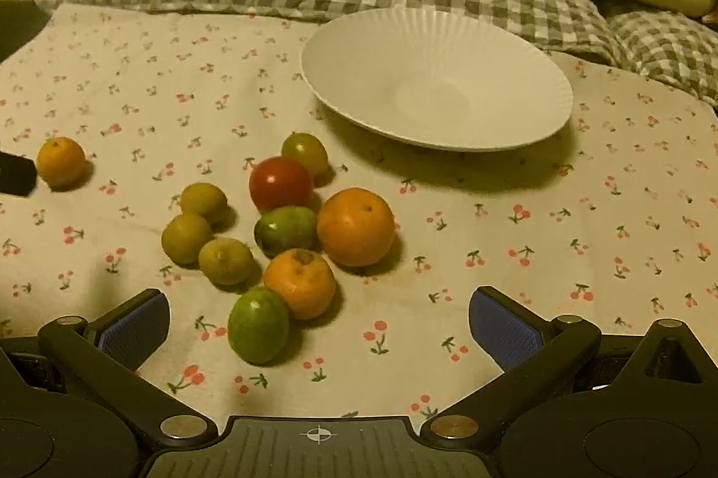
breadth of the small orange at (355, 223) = 1.6 inches
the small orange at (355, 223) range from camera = 9.1 inches
